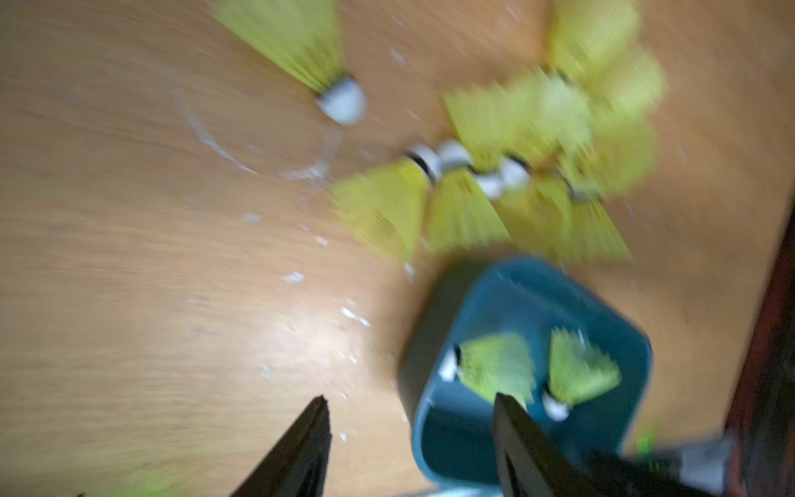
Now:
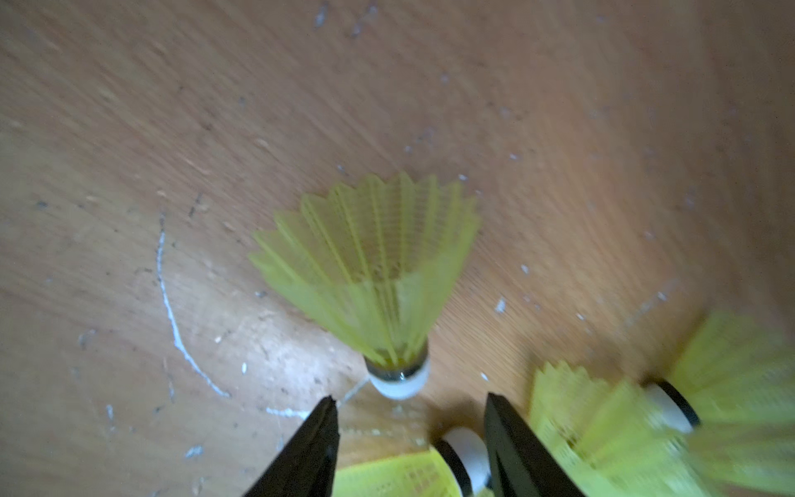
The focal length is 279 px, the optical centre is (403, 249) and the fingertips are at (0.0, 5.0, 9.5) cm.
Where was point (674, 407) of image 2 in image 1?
[558, 76]
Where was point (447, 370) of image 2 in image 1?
[385, 117]
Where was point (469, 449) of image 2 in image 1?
[424, 152]
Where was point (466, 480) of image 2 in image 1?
[427, 169]
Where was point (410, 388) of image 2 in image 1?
[349, 107]
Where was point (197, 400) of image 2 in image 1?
[238, 180]
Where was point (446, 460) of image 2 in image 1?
[413, 159]
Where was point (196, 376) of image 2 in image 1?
[230, 163]
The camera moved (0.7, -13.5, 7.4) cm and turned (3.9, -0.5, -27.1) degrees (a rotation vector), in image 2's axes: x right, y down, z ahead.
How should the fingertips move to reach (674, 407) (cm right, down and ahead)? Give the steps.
Match in image 1: (558, 76)
Lens distortion: small, but non-square pixels can throw off triangulation
Depth by eye ≈ 16.9 cm
Right of the camera ≈ 16.5 cm
Down from the camera ≈ 9.0 cm
Offset = (right, down, depth) - fingertips = (16.5, 9.0, 16.9) - (0.0, 5.0, 9.5) = (16.5, 4.0, 7.4) cm
If I closed now, would that point be between the fingertips? no
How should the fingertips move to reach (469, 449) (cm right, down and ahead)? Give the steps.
Match in image 1: (424, 152)
Lens distortion: small
With the camera's turn undone = (424, 152) rotated by (-3.9, 0.5, 27.1) degrees = (463, 192)
Shift in y = 192 - 449 = -257 px
Pixels from centre = 192 - 249 = -57 px
Depth = (focal length · move down - pixels from centre · move ahead) / shift = (279 · (-13.5) - (-57) · 7.4) / (-257) = (-3766.5 - (-421.8)) / (-257) = -3344.7 / (-257) = 13.0 cm
Right of the camera ≈ 3.1 cm
Down from the camera ≈ 8.8 cm
Offset = (right, down, depth) - fingertips = (3.1, 8.8, 13.0) - (0.0, 5.0, 9.5) = (3.1, 3.8, 3.5) cm
If I closed now, would that point be between the fingertips? no
